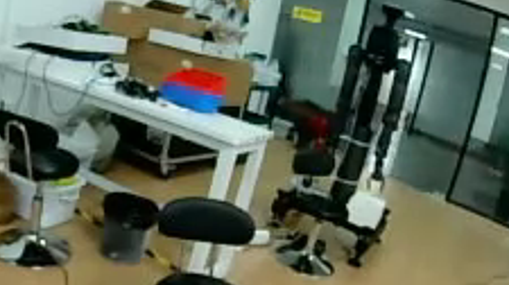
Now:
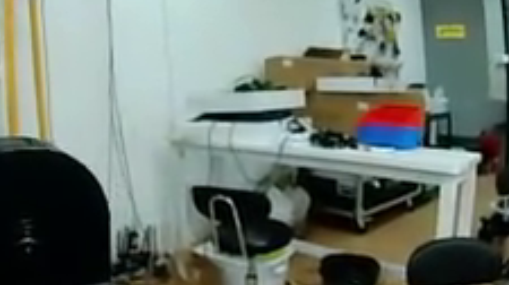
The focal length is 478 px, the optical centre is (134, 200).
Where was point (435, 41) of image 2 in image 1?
[289, 20]
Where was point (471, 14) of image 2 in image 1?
[332, 5]
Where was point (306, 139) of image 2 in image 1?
[112, 84]
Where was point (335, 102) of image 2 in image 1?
[162, 55]
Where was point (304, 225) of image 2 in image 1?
[107, 160]
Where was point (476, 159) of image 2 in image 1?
[269, 136]
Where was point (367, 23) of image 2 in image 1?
out of view
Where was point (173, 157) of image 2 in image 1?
out of view
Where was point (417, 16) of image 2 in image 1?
out of view
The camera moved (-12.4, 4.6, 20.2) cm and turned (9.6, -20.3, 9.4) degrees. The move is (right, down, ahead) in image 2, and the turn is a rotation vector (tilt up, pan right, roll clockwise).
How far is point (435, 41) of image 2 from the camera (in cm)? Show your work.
In image 1: (289, 20)
Lens distortion: too large to triangulate
Estimated depth ≈ 432.6 cm
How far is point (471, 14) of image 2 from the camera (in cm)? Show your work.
In image 1: (332, 5)
Lens distortion: too large to triangulate
Estimated depth ≈ 388.2 cm
